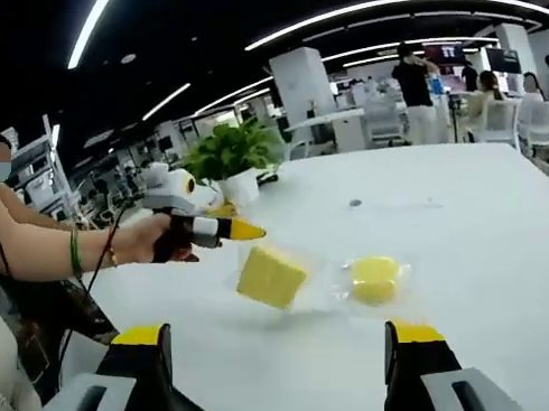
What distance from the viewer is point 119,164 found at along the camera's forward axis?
4.93 metres

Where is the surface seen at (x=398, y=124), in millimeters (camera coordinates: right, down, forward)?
(1639, -1106, 2721)

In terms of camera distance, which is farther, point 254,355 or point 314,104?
point 314,104

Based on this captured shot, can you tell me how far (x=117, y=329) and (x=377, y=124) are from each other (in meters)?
3.36

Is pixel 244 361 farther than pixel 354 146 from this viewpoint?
No

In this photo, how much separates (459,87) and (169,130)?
6079 millimetres

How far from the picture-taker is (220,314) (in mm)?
410

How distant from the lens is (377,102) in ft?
9.28

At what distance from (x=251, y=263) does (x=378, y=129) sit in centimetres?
317.4

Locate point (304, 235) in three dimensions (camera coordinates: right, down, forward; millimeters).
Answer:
(74, 75, 581)

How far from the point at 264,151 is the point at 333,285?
0.63m

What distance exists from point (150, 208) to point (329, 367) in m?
0.34

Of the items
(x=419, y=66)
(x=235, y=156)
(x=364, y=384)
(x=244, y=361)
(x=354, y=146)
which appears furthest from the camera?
(x=354, y=146)

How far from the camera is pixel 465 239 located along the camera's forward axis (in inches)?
13.83

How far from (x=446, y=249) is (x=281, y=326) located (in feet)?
1.10

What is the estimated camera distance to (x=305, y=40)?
456.3 centimetres

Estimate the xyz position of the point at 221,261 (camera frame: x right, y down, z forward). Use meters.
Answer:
(-0.139, 0.145, 0.593)

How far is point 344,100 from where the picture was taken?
5.03 metres

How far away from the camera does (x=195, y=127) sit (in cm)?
539.2

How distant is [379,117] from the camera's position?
2848 millimetres

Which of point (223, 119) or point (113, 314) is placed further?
point (223, 119)

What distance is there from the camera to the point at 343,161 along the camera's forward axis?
106.2 centimetres

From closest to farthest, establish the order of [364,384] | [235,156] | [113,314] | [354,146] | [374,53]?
[364,384]
[113,314]
[235,156]
[354,146]
[374,53]
